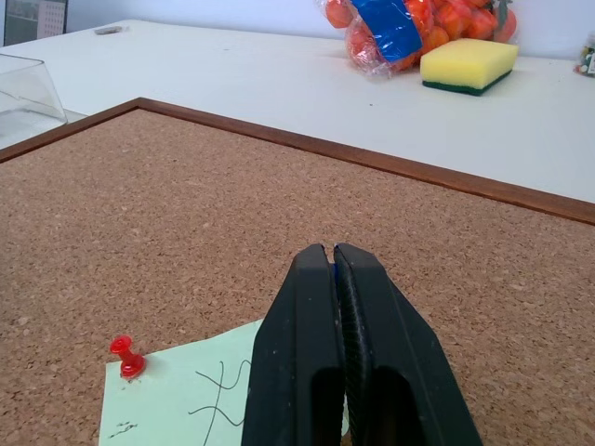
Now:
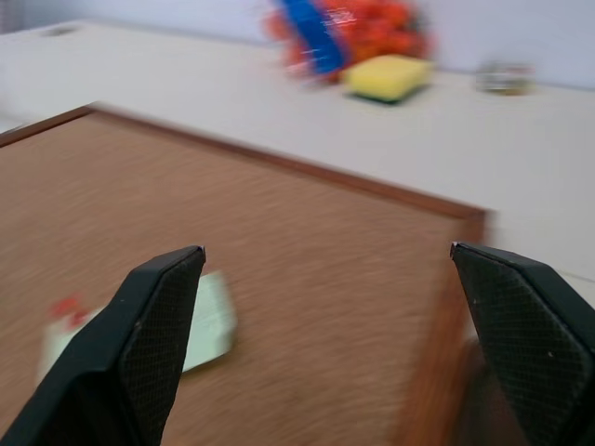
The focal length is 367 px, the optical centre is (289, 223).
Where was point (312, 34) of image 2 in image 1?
[379, 18]
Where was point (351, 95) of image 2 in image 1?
[428, 84]
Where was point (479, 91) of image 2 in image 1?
[579, 77]
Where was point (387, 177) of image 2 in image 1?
[497, 176]
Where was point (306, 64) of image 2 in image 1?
[372, 52]
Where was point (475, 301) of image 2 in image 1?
on the gripper
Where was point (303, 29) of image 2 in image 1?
[368, 12]
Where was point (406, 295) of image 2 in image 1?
[585, 340]
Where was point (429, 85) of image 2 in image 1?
[516, 72]
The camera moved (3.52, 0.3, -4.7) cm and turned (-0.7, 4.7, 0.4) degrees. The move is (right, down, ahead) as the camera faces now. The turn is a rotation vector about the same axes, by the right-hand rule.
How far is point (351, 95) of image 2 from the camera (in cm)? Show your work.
Match in image 1: (428, 84)
Lens distortion: small
Corrected for the turn = (428, 84) rotated by (0.7, -4.7, -0.4) degrees = (394, 82)
Disparity in x = 394 - 351 = 43 px
Pixels from centre = 394 - 289 = 105 px
Depth = (focal length × move right - pixels from centre × move ahead) / disparity = (367 × 3.52 - 105 × (-4.7)) / 43 = (1291.84 - (-493.5)) / 43 = 1785.34 / 43 = 41.5 cm
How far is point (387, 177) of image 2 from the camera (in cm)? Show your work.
Match in image 1: (497, 176)
Lens distortion: small
Corrected for the turn = (497, 176) rotated by (0.7, -4.7, -0.4) degrees = (459, 172)
Disparity in x = 459 - 387 = 72 px
Pixels from centre = 459 - 289 = 170 px
Depth = (focal length × move right - pixels from centre × move ahead) / disparity = (367 × 3.52 - 170 × (-4.7)) / 72 = (1291.84 - (-799)) / 72 = 2090.84 / 72 = 29.0 cm
